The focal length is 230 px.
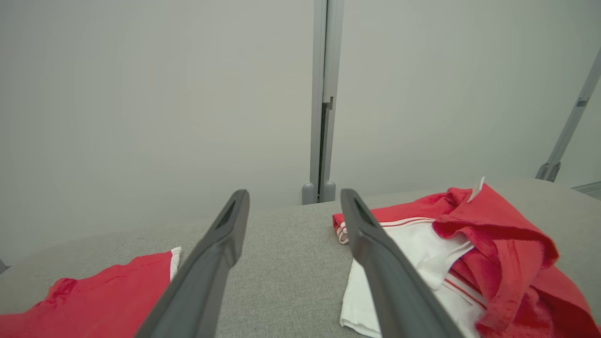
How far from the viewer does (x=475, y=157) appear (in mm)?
831

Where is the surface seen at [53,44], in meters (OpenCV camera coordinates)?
(-0.507, -0.276, 0.435)

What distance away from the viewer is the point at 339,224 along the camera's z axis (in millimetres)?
315

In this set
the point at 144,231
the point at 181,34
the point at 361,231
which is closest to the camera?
the point at 361,231

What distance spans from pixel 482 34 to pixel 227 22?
0.693 m

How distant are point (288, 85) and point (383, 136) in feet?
1.093

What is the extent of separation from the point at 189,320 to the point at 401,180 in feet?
2.770

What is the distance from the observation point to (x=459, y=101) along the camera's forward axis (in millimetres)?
712

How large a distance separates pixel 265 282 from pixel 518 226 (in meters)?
0.264

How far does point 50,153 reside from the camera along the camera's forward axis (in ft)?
1.713

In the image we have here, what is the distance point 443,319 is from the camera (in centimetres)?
5.3

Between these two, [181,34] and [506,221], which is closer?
[506,221]

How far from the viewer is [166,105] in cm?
54.2

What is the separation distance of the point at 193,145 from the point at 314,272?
484 millimetres

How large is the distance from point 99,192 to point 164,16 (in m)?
0.468

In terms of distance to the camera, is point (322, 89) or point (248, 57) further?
point (322, 89)

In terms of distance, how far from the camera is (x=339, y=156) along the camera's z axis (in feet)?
2.353

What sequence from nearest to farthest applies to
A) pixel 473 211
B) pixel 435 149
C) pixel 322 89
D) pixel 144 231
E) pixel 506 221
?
pixel 506 221, pixel 473 211, pixel 144 231, pixel 322 89, pixel 435 149

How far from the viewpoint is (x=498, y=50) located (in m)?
0.661

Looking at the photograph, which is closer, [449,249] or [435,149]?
[449,249]

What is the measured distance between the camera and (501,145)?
830mm

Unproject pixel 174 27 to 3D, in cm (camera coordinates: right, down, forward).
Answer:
(-27.0, -32.2, 47.9)

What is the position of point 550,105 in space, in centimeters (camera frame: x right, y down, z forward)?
(90.6, -26.6, 79.4)
